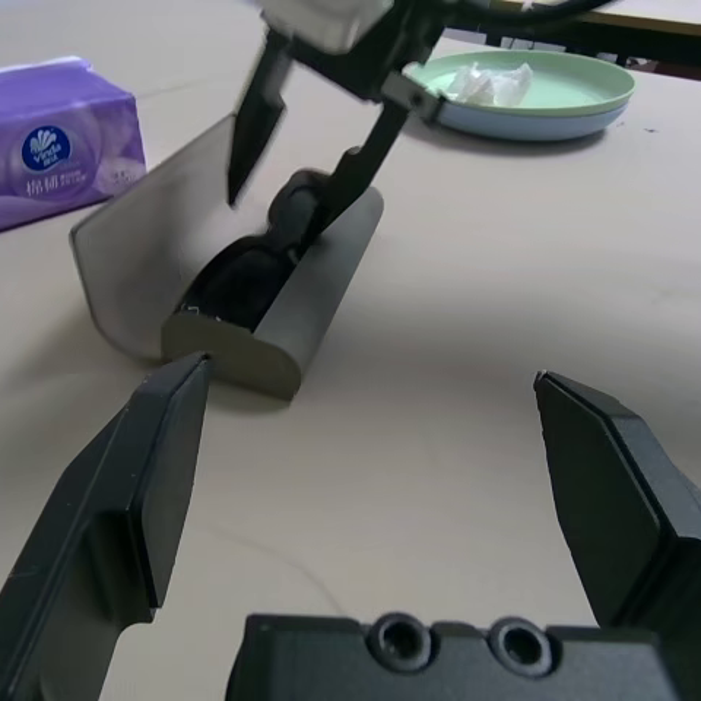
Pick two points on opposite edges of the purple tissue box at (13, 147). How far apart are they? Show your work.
True size ≈ 9.3 cm
Edge pixels: (2, 69), (25, 224)
Apparent size = √((25 − 2)² + (224 − 69)²) = 157 px
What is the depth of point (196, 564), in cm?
18.1
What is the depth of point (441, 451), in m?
0.218
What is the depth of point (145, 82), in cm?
57.6
